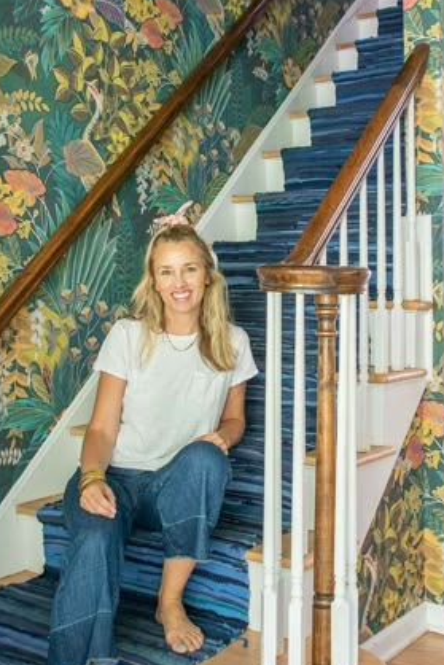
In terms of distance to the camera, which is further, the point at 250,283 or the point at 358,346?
the point at 250,283

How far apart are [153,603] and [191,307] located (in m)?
0.77

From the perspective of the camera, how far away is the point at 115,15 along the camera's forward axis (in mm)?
2859

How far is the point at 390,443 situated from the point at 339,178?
76 cm

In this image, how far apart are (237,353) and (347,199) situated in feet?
1.68

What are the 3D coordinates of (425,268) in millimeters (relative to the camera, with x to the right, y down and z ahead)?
(635, -201, 2651)

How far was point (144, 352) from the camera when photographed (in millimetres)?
2221

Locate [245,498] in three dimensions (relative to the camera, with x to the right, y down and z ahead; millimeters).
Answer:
(68, 463, 2442)

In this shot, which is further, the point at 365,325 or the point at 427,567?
the point at 427,567

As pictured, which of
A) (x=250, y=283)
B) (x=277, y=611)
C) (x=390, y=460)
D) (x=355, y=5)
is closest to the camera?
(x=277, y=611)

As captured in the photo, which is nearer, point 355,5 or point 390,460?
point 390,460

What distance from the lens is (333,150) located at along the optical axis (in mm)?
3496

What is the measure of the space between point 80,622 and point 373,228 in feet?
5.69

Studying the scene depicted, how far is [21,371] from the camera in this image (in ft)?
8.52

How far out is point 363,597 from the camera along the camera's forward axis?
2323 millimetres

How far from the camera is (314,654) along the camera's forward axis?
6.19 feet

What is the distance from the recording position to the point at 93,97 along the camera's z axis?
2.78m

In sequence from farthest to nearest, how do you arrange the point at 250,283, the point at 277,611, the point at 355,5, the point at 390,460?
the point at 355,5 > the point at 250,283 > the point at 390,460 > the point at 277,611

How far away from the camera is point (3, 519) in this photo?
2536 millimetres

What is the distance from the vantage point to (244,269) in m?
3.22

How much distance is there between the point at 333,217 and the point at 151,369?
0.61 metres

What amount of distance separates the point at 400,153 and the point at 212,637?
1.48m

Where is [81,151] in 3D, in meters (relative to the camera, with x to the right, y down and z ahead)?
(-0.45, -0.58, 2.75)
